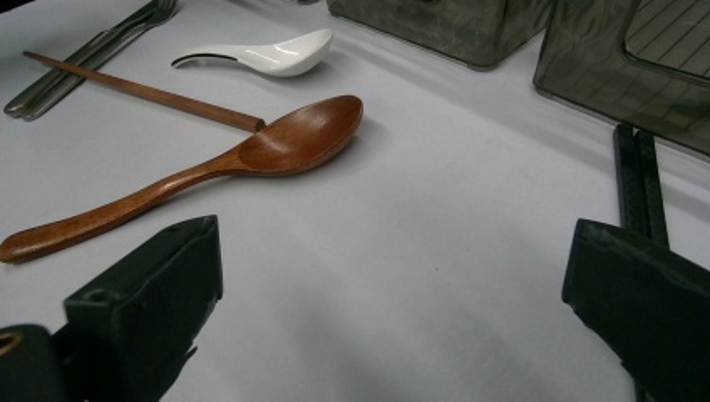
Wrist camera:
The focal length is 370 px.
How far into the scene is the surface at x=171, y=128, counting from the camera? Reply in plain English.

Its depth is about 8.8 inches.

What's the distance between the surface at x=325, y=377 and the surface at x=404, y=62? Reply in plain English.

I'd say 7.3 inches.

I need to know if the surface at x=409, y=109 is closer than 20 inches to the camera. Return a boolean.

True

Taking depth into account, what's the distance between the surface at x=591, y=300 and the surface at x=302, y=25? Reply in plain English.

Looks like 10.8 inches.

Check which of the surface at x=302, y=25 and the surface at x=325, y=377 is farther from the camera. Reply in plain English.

The surface at x=302, y=25 is further.

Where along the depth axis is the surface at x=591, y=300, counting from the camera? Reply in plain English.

I'd say 3.0 inches.

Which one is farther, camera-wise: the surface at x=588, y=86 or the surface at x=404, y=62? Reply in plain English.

The surface at x=404, y=62 lies farther out.

